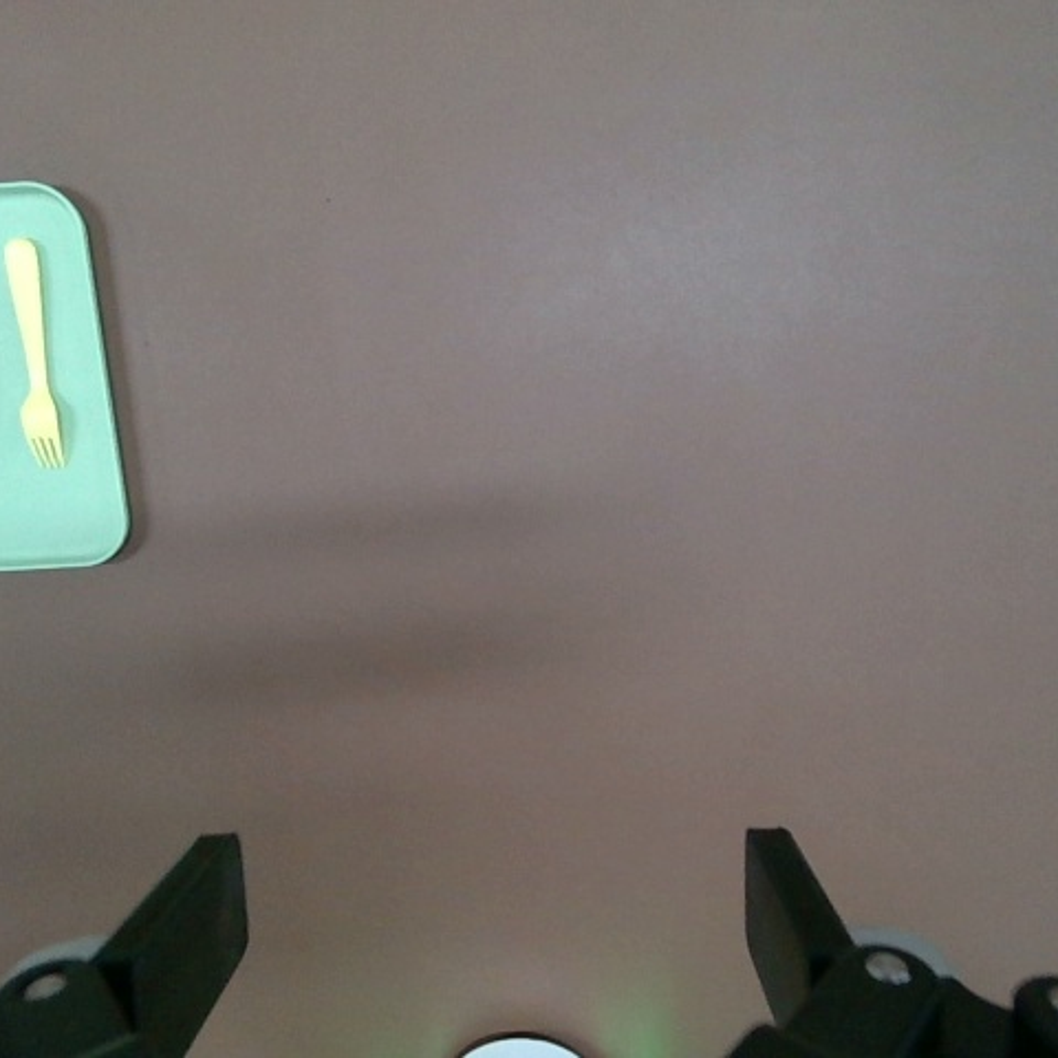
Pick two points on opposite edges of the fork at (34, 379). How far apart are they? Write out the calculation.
Real size ≈ 15.7 cm
Edges: (17, 238), (45, 466)
Size in the image = √((45 − 17)² + (466 − 238)²) = 230 px
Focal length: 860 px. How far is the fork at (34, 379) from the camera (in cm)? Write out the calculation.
Depth = focal length × real size ÷ size in the image = 860 × 15.7 ÷ 230 = 58.7 cm
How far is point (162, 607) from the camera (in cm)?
63.6
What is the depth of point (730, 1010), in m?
0.699
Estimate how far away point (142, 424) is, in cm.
60.9
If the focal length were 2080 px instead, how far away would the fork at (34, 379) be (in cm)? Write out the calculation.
Depth = focal length × real size ÷ size in the image = 2080 × 15.7 ÷ 230 = 142.0 cm
